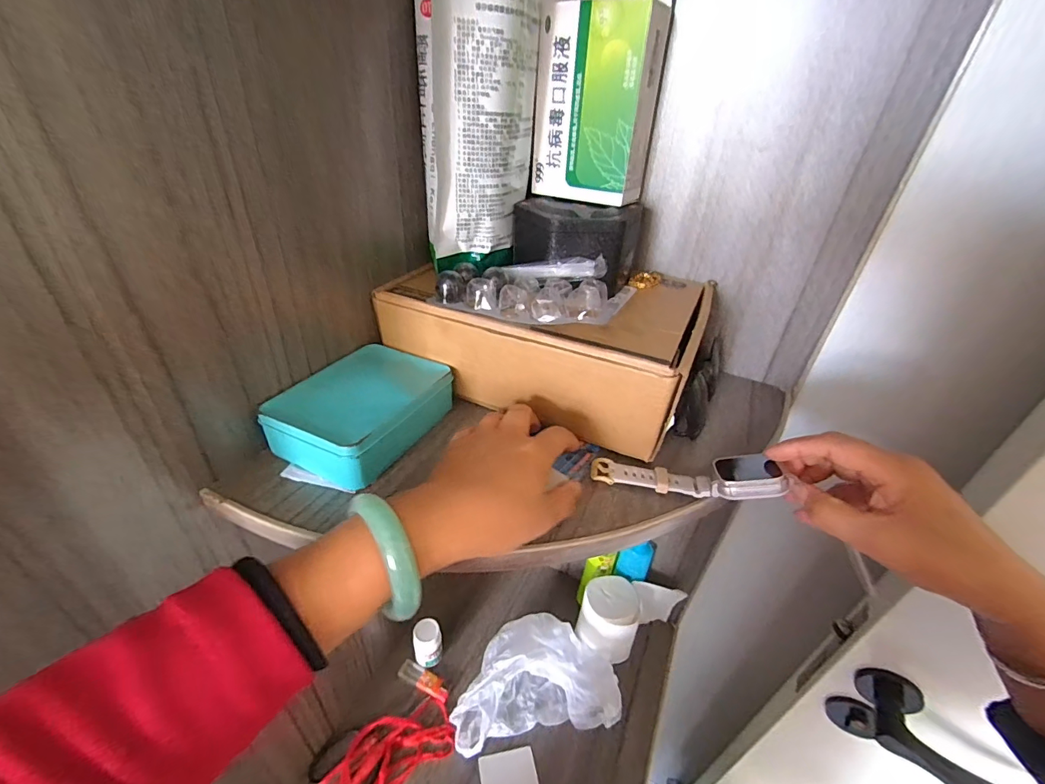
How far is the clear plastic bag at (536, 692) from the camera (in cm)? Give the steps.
Endpoints: (449, 717), (618, 681)
Actual size ≈ 23.1 cm
Size in the image = √((618 − 449)² + (717 − 681)²) = 173 px
Focal length ≈ 440 px
Depth = focal length × actual size / size in the image = 440 × 23.1 / 173 = 58.8 cm
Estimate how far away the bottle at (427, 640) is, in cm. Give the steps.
Endpoints: (426, 617), (428, 668)
Actual size ≈ 7.3 cm
Size in the image = √((428 − 426)² + (668 − 617)²) = 51 px
Depth = focal length × actual size / size in the image = 440 × 7.3 / 51 = 63.0 cm
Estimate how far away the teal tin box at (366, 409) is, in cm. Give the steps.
Endpoints: (285, 462), (450, 369)
Actual size ≈ 14.8 cm
Size in the image = √((450 − 285)² + (462 − 369)²) = 189 px
Depth = focal length × actual size / size in the image = 440 × 14.8 / 189 = 34.5 cm
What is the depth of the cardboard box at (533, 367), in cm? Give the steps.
Endpoints: (373, 291), (680, 399)
Actual size ≈ 30.9 cm
Size in the image = √((680 − 373)² + (399 − 291)²) = 325 px
Depth = focal length × actual size / size in the image = 440 × 30.9 / 325 = 41.8 cm
